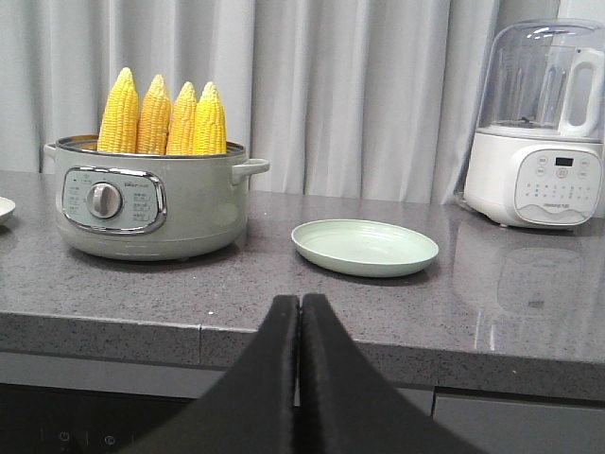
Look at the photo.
the surface at (264, 116) z distance from camera	104.6 centimeters
the surface at (285, 47) depth estimate	100.7 centimeters
proximity winner the surface at (438, 211) vs the surface at (312, 234)	the surface at (312, 234)
the surface at (69, 35) z distance from camera	100.2 centimeters
true distance the surface at (302, 187) to the surface at (77, 69)	54.5 centimeters
the surface at (77, 69) range from camera	102.5 centimeters
